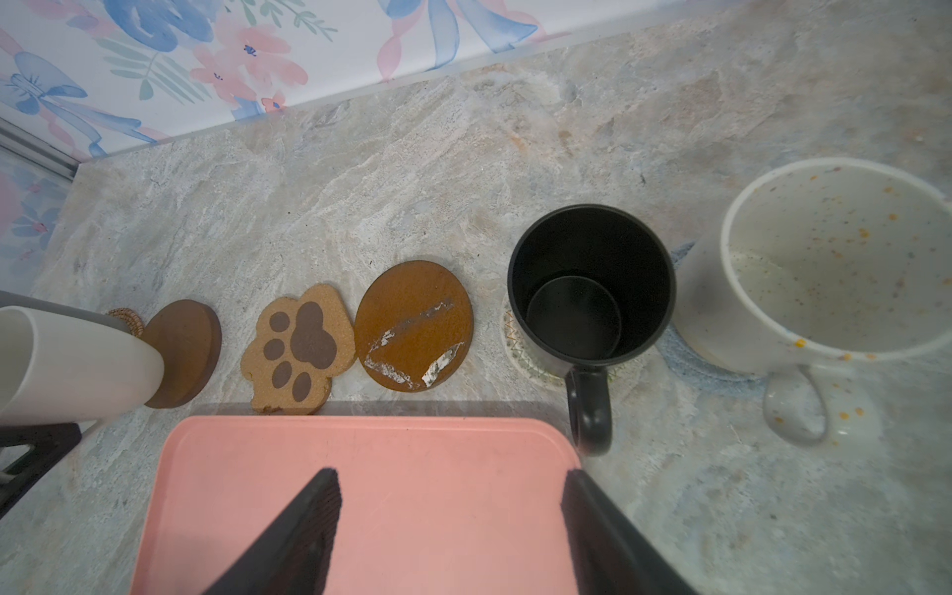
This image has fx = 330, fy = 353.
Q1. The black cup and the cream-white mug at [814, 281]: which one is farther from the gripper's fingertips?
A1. cream-white mug

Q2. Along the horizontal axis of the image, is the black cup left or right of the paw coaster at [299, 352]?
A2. right

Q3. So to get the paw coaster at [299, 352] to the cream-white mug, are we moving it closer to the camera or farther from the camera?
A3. closer

